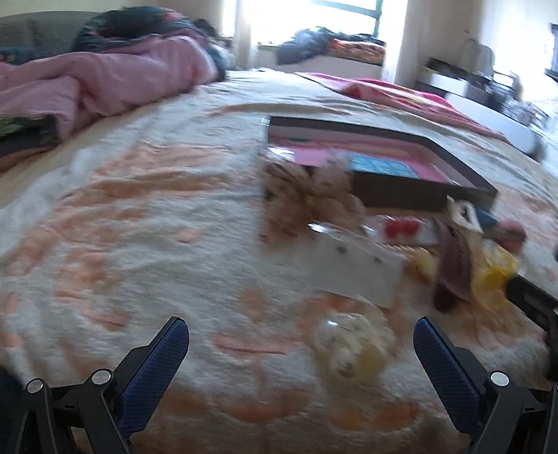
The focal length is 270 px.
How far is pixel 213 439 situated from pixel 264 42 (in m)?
3.239

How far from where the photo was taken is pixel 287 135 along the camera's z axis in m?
0.448

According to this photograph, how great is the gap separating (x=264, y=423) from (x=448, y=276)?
156 millimetres

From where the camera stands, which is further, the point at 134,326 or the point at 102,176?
the point at 102,176

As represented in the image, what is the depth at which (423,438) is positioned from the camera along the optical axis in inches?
4.09

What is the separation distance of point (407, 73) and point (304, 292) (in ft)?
10.363

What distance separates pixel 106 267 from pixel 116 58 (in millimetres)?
710

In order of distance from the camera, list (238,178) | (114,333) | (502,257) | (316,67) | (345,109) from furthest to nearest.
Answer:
(316,67)
(345,109)
(238,178)
(502,257)
(114,333)

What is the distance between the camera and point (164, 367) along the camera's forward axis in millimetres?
84

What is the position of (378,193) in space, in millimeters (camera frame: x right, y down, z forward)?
(101, -36, 267)

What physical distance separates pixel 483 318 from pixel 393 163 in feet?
0.939

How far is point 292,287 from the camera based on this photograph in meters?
0.179

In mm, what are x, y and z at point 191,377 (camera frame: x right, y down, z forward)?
(-49, 79, 126)

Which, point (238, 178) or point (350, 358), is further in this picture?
point (238, 178)

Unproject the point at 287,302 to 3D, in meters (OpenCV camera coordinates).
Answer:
(0.005, 0.048, 0.170)

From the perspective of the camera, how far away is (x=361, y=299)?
0.173 meters

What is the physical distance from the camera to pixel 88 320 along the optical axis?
14.5 centimetres

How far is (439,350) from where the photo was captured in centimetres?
7.9

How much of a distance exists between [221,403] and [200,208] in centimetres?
17.6

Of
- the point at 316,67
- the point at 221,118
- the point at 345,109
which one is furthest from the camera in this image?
the point at 316,67

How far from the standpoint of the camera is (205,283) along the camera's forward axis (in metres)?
0.177

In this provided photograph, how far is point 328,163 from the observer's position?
23.3cm

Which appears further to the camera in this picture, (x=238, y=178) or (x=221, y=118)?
(x=221, y=118)
